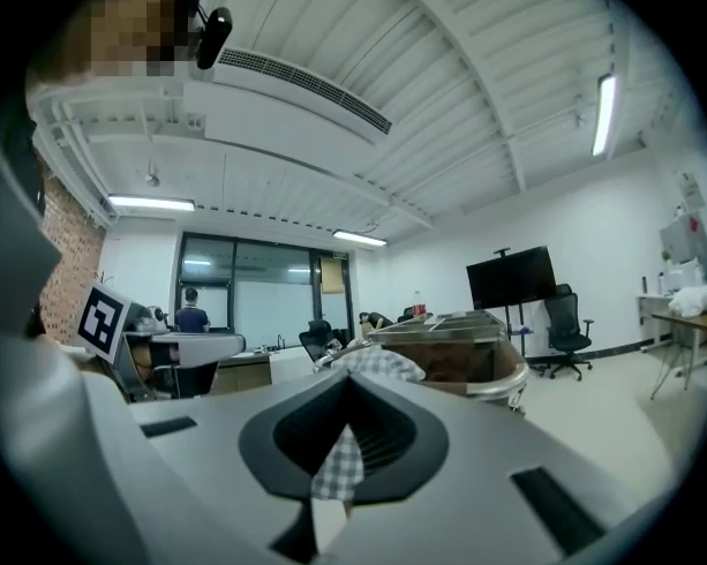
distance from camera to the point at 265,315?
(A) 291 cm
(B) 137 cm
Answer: A
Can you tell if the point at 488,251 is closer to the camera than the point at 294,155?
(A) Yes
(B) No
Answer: B
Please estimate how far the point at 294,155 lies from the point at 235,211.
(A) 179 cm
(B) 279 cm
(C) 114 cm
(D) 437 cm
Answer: A
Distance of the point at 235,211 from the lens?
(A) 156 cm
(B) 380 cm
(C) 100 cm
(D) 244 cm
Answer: D
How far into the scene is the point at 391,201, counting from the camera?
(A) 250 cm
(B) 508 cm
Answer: A
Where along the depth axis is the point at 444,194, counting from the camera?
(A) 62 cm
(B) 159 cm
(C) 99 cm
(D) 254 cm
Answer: D
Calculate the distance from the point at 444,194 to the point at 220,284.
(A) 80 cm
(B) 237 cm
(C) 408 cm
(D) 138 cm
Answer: C
